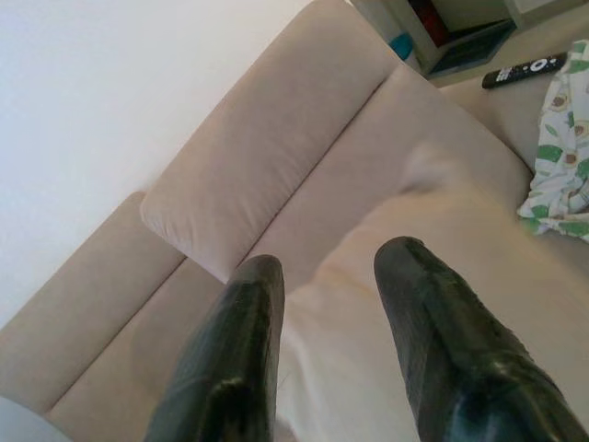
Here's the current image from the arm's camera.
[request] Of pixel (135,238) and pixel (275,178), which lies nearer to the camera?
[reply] pixel (275,178)
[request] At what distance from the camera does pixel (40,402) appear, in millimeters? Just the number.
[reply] 855
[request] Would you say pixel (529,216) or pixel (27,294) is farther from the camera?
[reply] pixel (27,294)
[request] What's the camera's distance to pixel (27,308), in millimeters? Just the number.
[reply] 842
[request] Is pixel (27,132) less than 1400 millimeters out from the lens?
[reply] yes
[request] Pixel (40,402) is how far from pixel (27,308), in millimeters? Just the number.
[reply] 218
